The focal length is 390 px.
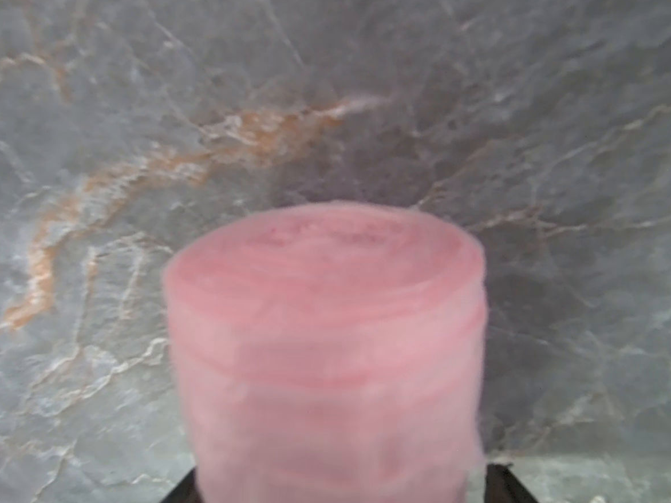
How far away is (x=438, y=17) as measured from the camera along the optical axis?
0.230 ft

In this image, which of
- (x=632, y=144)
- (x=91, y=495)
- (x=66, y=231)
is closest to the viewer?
(x=632, y=144)

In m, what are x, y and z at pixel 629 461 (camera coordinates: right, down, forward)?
(0.074, 0.049, 0.093)

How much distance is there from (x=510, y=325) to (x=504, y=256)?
0.63 inches

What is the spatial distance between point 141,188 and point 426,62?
67 millimetres

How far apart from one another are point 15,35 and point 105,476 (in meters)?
0.122

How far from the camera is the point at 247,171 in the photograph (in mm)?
85

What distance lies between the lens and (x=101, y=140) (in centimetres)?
8.9

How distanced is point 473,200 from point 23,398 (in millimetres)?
144

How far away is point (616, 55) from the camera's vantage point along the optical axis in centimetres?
6.7

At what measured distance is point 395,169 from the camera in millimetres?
79

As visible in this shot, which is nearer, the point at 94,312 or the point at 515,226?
the point at 515,226

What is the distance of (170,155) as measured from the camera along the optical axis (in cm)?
8.7

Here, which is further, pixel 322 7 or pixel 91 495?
pixel 91 495

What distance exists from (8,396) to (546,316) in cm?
15.9

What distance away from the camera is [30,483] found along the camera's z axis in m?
0.137

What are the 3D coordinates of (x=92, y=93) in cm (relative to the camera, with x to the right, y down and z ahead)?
(-5.2, -3.1, 8.5)

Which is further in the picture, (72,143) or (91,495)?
(91,495)

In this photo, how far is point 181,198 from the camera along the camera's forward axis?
9.0 centimetres

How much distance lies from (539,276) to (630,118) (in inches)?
1.23

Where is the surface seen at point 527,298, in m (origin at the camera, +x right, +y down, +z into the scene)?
(0.042, 0.010, 0.083)

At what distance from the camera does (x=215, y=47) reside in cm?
7.8

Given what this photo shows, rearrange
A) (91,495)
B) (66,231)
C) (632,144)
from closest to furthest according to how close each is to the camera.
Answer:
(632,144)
(66,231)
(91,495)
